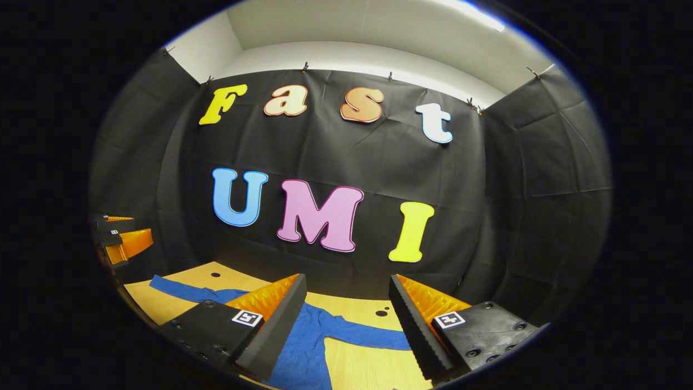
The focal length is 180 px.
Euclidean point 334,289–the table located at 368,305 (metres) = 0.20
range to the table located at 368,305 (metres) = 0.71
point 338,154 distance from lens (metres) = 0.75
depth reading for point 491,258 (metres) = 0.61
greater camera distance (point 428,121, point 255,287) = point 428,121
